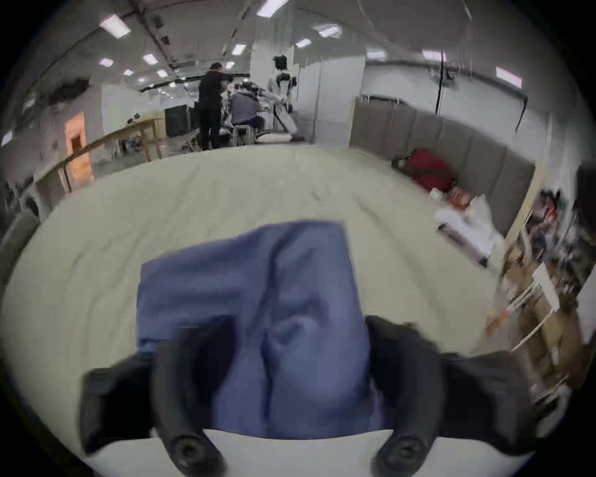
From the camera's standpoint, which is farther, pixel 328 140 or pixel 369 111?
pixel 328 140

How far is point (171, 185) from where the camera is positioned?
39.6 centimetres

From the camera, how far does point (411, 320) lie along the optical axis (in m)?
0.171

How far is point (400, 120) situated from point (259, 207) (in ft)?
3.040

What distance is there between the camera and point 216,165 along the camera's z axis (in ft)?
1.766

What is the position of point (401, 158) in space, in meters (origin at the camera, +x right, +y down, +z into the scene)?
(0.510, -0.399, 0.719)

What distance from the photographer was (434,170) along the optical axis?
1.796 ft

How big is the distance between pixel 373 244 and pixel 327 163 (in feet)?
1.553

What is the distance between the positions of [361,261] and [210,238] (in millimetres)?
225

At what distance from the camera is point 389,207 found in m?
0.395

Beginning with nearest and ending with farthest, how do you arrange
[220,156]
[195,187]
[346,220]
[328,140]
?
[346,220] < [195,187] < [220,156] < [328,140]

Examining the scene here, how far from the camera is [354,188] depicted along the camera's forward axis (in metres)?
0.453

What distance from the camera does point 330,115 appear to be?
2534mm

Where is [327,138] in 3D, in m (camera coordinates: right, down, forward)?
(0.515, -1.803, 2.814)

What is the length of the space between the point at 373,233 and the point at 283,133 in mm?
2470

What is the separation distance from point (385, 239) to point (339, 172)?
1.150ft

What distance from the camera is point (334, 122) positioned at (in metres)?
2.518

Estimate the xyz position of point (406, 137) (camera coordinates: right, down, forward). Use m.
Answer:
(0.566, -0.531, 0.708)

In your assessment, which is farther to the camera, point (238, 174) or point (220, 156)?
point (220, 156)

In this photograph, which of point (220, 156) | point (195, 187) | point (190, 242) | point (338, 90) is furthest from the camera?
point (338, 90)

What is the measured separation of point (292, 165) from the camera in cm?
57.7

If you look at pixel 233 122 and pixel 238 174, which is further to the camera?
pixel 233 122

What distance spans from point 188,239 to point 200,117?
115.81 inches
